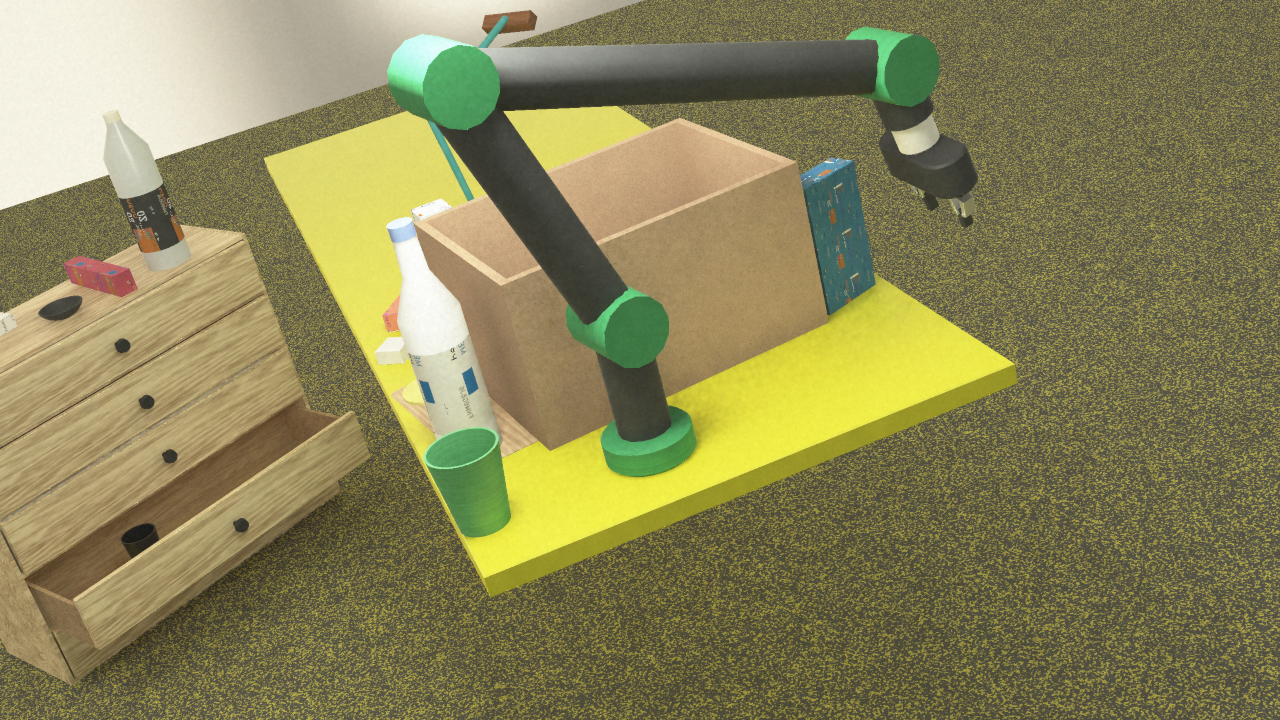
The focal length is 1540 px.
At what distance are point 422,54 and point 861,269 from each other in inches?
29.09

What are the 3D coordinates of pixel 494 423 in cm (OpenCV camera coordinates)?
(-17.5, 7.6, 185.7)

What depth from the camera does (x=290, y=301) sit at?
4.426 m

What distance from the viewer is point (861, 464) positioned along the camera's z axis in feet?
9.740

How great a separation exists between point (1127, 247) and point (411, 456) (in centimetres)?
168.7

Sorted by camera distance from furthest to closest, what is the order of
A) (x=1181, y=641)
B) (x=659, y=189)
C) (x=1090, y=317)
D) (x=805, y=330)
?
(x=1090, y=317), (x=1181, y=641), (x=659, y=189), (x=805, y=330)

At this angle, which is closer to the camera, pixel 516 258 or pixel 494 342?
pixel 494 342

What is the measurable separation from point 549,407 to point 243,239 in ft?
4.830

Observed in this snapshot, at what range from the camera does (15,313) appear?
2970mm

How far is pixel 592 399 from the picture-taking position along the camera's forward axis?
6.012 feet

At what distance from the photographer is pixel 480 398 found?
5.998ft

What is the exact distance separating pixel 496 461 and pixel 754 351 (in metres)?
0.407

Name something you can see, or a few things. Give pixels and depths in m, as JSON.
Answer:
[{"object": "bottle", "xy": [438, 342], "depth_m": 1.775}, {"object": "block", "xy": [392, 352], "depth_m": 2.141}]

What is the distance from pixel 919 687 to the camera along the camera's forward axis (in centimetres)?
237.2

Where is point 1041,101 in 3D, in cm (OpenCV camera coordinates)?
(115.9, -74.6, 445.6)

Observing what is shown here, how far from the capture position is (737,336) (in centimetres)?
189.9

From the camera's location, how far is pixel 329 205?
2.840 metres

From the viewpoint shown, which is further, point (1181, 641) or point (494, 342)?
point (1181, 641)
